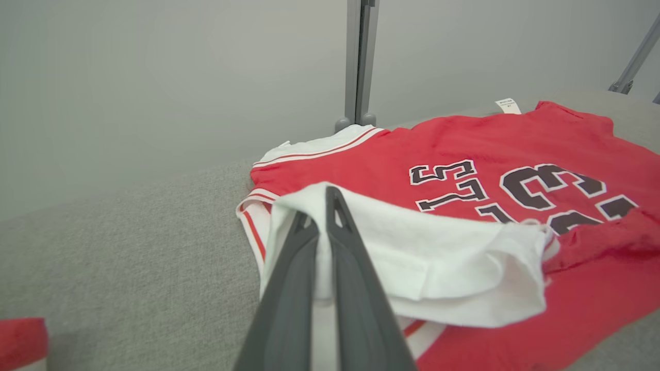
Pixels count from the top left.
| the grey post near column 359, row 62 observed depth | 55.5 centimeters |
| the surface at column 166, row 105 observed depth | 46.9 centimeters |
| the surface at column 589, row 259 observed depth | 15.5 centimeters |
| the surface at column 115, row 191 observed depth | 26.4 centimeters |
| the surface at column 352, row 117 observed depth | 60.9 centimeters |
| the surface at column 406, row 155 observed depth | 26.5 centimeters |
| the surface at column 503, row 153 depth (from camera) | 25.0 centimeters |
